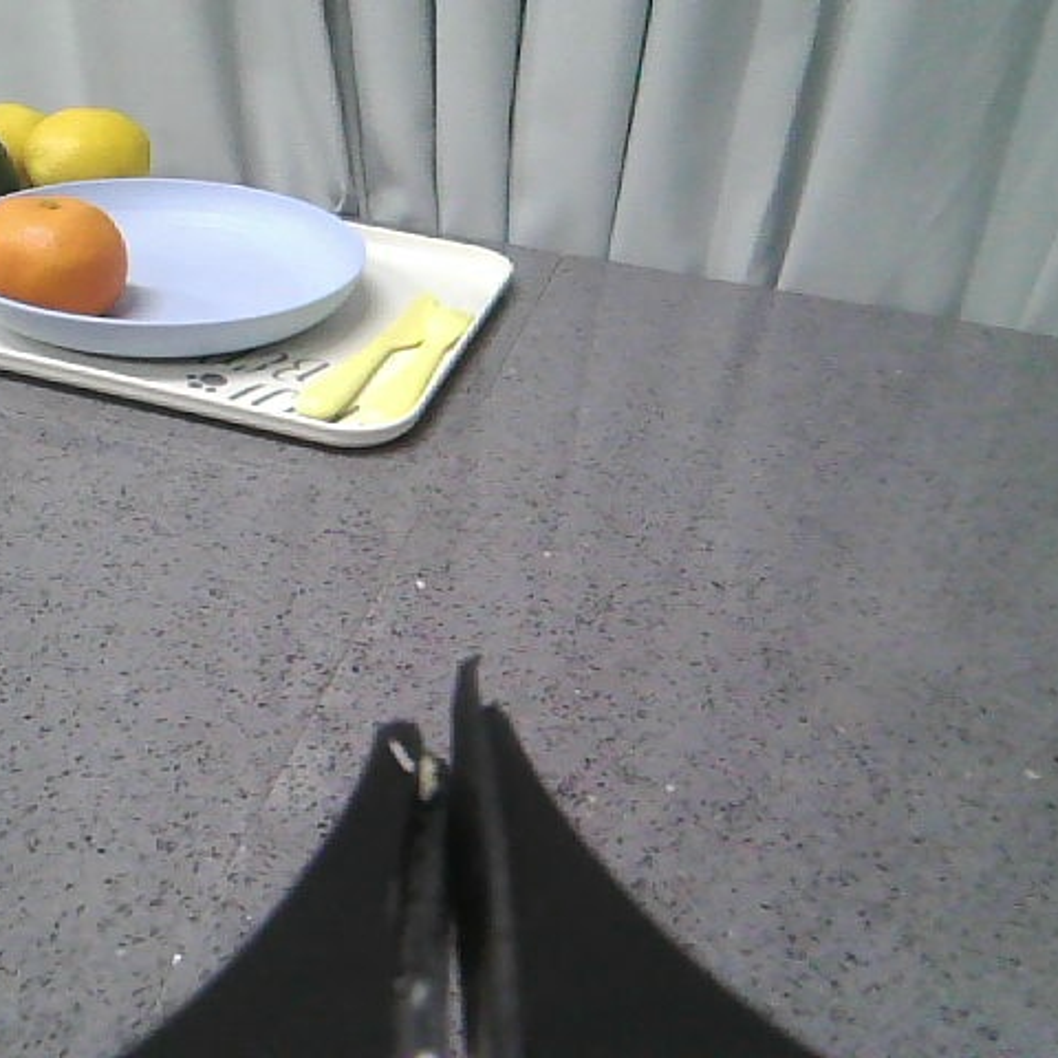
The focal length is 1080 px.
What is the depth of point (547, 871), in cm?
8.2
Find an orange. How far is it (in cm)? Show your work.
Position in the image: (47, 252)
Edges: (40, 304), (62, 196)
Apparent size = √((62 − 40)² + (304 − 196)²) = 110 px
Physical size ≈ 5.6 cm
Depth = focal length × physical size / apparent size = 1080 × 5.6 / 110 = 55.0 cm
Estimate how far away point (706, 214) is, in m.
0.721
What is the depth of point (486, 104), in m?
0.711
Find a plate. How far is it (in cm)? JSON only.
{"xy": [239, 265], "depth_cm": 66.1}
